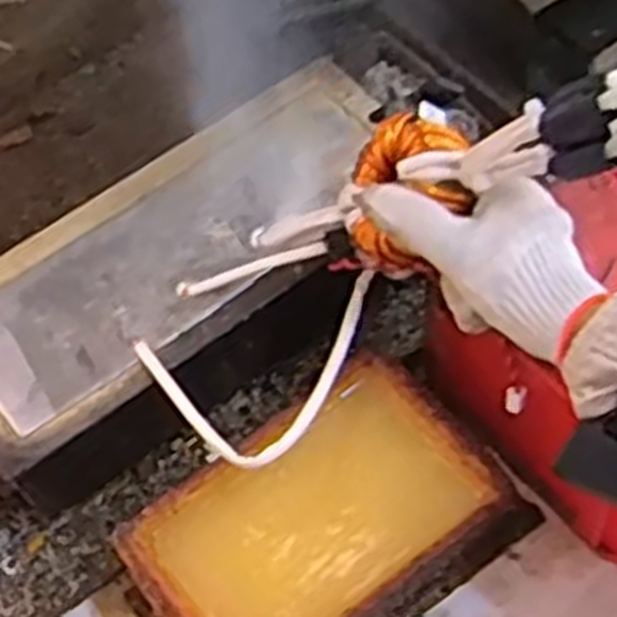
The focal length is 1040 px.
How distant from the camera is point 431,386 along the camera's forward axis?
68.4 cm

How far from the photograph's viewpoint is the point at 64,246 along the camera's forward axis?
69.6 cm

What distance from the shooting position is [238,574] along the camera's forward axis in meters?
0.580

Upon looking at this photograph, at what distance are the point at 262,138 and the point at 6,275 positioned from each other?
19.1 cm

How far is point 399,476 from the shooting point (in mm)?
609

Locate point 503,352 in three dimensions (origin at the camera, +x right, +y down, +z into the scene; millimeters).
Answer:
(110, 25, 586)

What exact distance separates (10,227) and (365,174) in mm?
338

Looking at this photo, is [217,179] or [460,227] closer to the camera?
[460,227]

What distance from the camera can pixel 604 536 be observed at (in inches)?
24.43

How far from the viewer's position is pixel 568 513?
2.086 ft

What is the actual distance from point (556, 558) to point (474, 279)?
20.2cm

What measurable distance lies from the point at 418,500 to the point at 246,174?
255 millimetres

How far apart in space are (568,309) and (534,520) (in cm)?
17.2

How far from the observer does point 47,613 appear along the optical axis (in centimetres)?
64.0

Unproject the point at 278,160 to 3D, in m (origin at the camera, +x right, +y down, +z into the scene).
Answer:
(-0.019, -0.096, 0.714)

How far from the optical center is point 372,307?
74.4 cm

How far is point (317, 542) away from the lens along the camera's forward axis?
59.1 centimetres

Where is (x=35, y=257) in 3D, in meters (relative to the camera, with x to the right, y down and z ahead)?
(-0.173, -0.030, 0.692)

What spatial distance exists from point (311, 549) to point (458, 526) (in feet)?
0.280
